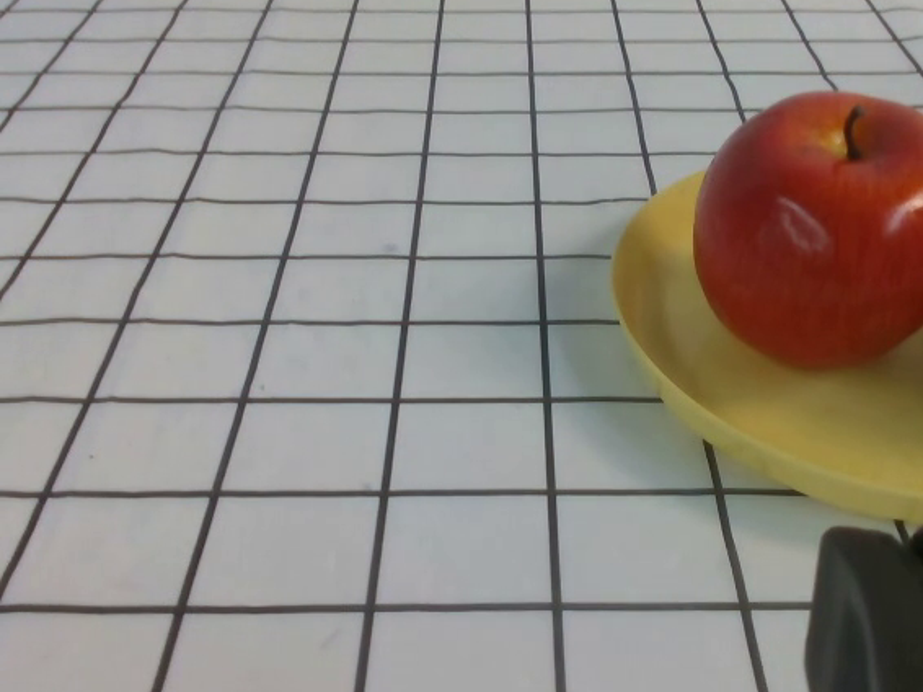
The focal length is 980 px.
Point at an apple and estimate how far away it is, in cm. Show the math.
Pixel: (835, 229)
Endpoints: (834, 93), (834, 368)
Span in the image = 368 - 93 = 275 px
True span ≈ 8.1 cm
Distance = focal length * true span / span in the image = 980 * 8.1 / 275 = 28.9 cm
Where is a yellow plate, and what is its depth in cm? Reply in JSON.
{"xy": [915, 436], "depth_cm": 29.4}
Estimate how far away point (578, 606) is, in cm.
25.3
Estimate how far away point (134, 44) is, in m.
0.520
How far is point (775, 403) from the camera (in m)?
0.305
